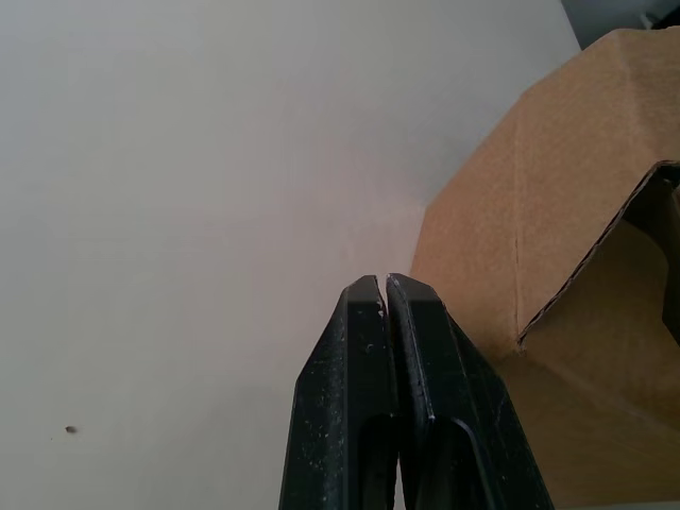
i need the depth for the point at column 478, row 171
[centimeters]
13.0 centimeters

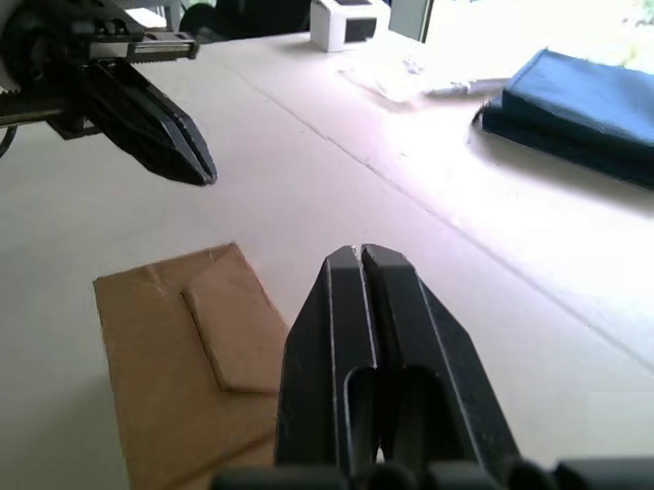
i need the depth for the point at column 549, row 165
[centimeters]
41.1 centimeters

